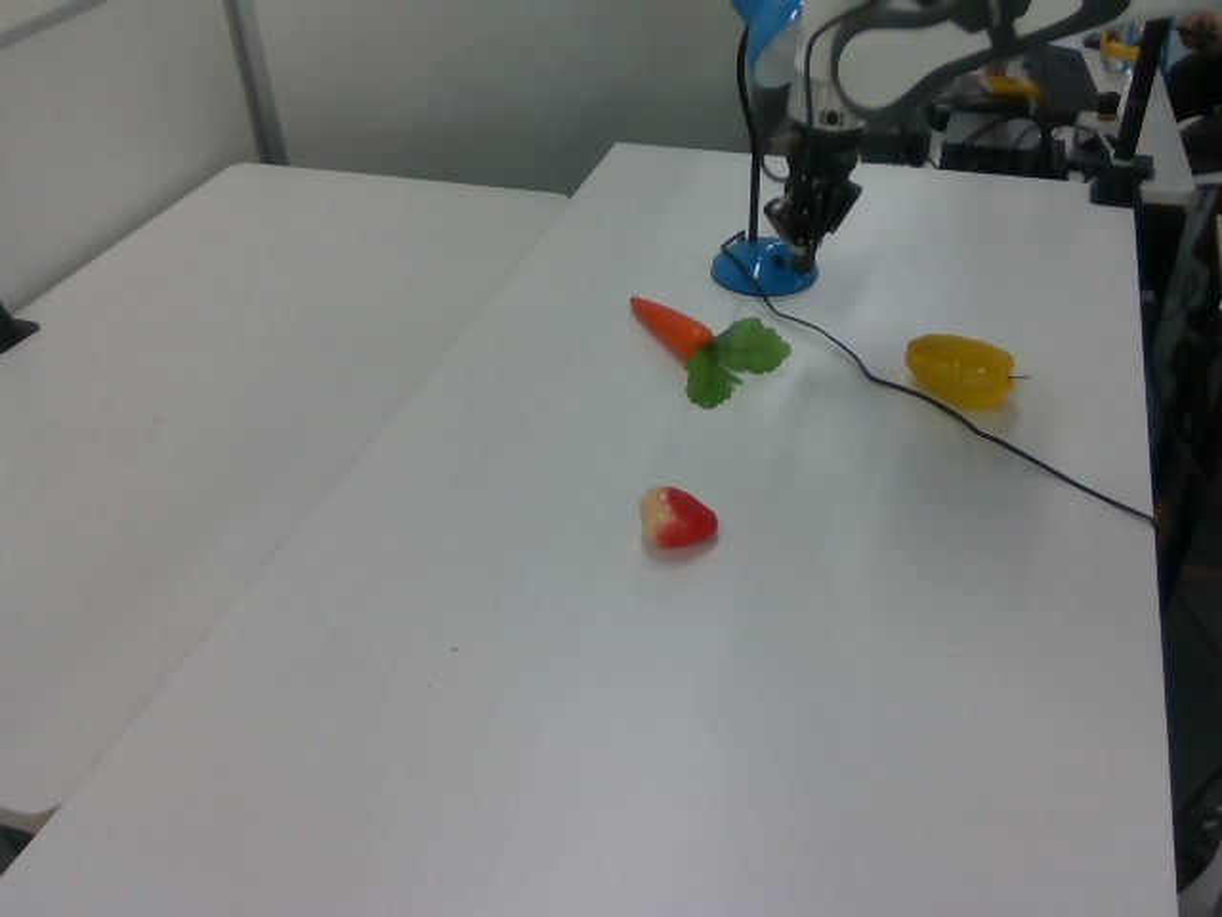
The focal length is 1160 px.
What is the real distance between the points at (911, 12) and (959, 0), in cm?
4.1
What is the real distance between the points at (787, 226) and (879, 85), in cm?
24.0
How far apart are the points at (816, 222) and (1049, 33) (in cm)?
35.1
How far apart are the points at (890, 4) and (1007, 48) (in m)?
0.110
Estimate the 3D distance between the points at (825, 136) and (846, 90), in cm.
13.8
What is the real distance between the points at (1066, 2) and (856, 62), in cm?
17.1
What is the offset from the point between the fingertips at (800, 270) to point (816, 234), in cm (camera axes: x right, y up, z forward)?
1.1, 3.4, -3.4
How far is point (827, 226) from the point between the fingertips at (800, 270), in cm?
5.7
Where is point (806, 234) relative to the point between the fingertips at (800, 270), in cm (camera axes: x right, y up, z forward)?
-0.2, 3.1, -4.9
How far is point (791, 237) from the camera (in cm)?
123.3
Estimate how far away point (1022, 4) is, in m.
0.919
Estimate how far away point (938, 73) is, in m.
0.976
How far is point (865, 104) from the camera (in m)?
1.015
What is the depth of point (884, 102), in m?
1.005
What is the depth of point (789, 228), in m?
1.222
